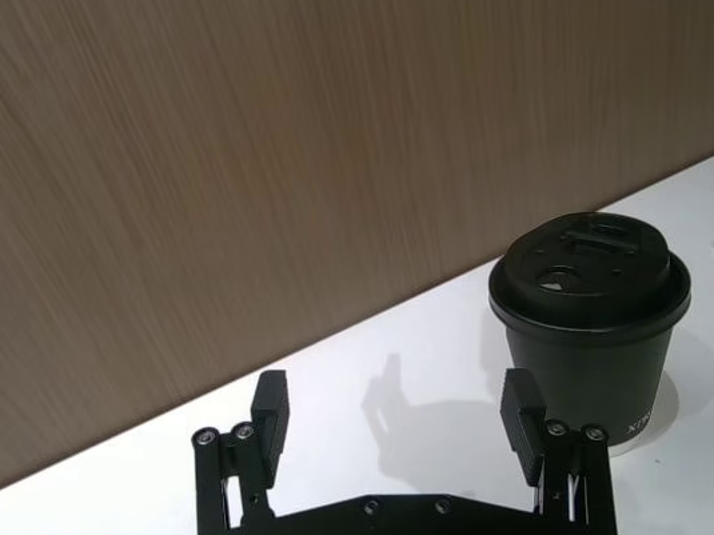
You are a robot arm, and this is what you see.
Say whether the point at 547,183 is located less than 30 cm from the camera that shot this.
no
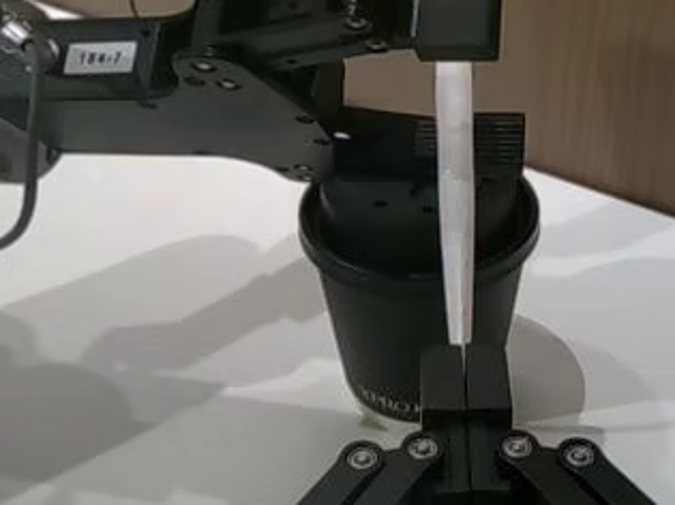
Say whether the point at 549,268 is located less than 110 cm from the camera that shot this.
yes
